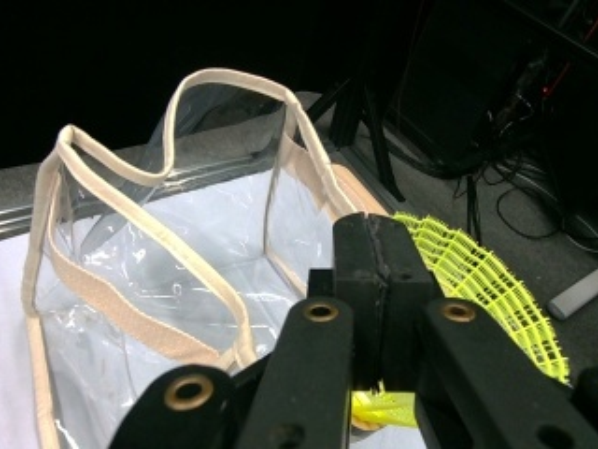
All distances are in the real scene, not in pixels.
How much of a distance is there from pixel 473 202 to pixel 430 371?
5.225 ft

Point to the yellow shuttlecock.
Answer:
(483, 281)

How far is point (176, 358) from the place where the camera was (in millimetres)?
236

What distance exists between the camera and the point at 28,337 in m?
0.359

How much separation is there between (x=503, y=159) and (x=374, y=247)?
6.220 ft

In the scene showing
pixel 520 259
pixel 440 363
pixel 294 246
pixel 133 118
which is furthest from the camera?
pixel 520 259

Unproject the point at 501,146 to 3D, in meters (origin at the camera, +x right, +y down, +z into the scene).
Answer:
(0.851, -0.326, 1.635)

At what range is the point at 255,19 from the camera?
3.821 ft

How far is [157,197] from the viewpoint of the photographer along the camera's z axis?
1.572 ft

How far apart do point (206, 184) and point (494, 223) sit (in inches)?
50.96

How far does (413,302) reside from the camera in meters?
0.082

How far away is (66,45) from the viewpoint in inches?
37.32

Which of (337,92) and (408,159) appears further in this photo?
(408,159)

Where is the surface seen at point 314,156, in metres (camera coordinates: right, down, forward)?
(0.011, -0.043, 0.256)

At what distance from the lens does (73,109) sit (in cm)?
105.8

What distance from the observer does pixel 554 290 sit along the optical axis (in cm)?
130.3

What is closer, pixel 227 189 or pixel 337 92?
pixel 227 189

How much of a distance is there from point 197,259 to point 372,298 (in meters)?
0.160
